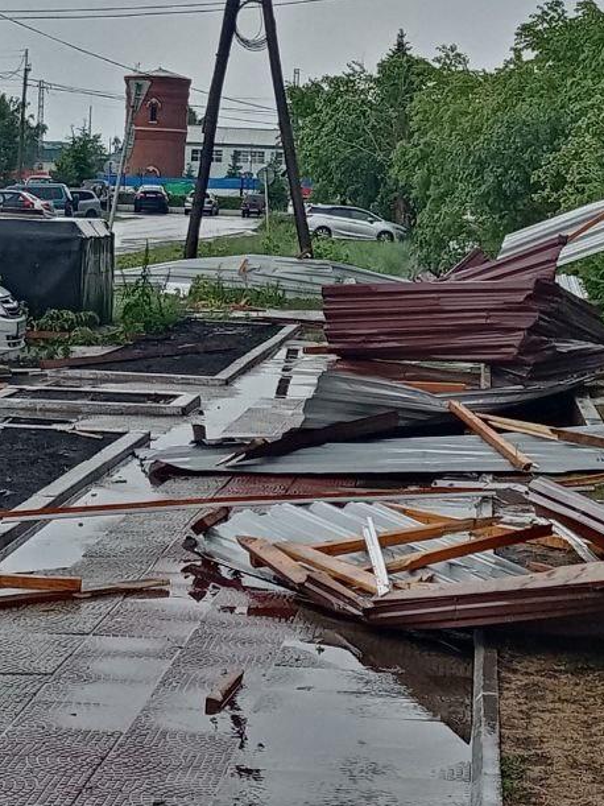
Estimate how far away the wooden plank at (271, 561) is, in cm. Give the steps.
Opposite edges: (238, 537), (306, 580)
Actual size ≈ 43.9 cm
Apparent size = √((306 - 238)² + (580 - 537)²) = 80 px
Focal length ≈ 1660 px
Distance from the camera = focal length × actual size / apparent size = 1660 × 43.9 / 80 = 910.9 cm
